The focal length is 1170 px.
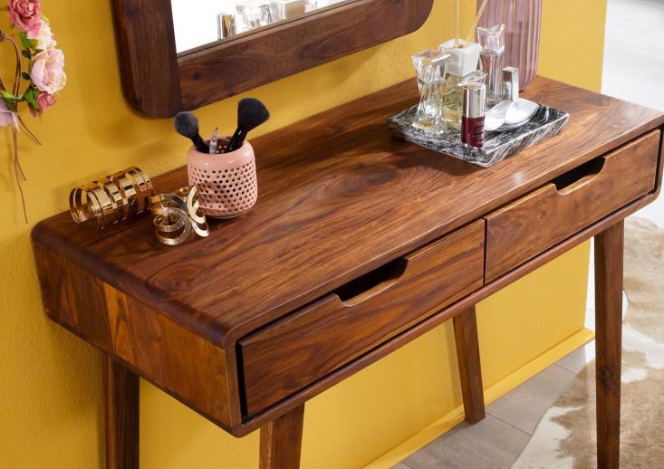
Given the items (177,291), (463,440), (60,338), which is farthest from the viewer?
(463,440)

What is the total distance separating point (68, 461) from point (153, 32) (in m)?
0.66

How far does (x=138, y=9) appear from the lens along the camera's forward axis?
5.15ft

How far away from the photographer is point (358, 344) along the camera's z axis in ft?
5.06

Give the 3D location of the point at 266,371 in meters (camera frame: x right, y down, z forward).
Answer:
(-0.08, 0.17, 1.42)

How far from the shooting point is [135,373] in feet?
5.33

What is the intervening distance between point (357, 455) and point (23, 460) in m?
0.79

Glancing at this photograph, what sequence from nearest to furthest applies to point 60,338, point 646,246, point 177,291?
point 177,291, point 60,338, point 646,246

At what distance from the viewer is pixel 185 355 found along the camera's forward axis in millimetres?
1438

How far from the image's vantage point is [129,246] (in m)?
1.55

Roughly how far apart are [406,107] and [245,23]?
1.20ft

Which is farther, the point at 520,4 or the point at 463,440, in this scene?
the point at 463,440

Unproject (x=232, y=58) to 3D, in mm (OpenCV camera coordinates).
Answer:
(-141, -249, 1688)

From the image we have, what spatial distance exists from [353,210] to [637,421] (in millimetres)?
1148

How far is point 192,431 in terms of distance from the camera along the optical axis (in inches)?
76.2

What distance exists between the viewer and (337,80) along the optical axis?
1.94m

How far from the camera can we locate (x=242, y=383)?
140 cm

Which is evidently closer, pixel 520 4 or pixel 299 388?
pixel 299 388

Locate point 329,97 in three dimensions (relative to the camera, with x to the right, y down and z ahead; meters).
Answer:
(0.00, -0.22, 1.94)

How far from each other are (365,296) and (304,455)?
29.6 inches

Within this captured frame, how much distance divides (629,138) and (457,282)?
42cm

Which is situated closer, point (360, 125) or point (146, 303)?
point (146, 303)

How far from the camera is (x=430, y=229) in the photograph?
1570mm
